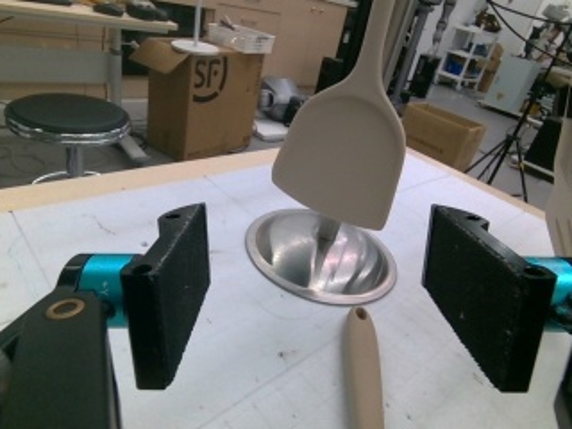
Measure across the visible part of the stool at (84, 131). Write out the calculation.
Real size ≈ 24.6 cm
Endpoints: (33, 139), (128, 125)
Size in the image = √((128 - 33)² + (139 - 125)²) = 96 px
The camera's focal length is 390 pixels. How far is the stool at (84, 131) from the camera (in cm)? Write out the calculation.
Distance from the camera = focal length · real size / size in the image = 390 · 24.6 / 96 = 99.9 cm
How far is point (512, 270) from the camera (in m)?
0.068
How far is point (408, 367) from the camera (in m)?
0.281
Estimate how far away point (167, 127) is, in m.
1.865
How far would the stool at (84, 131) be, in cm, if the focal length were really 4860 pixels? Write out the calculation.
Distance from the camera = focal length · real size / size in the image = 4860 · 24.6 / 96 = 1245.4 cm
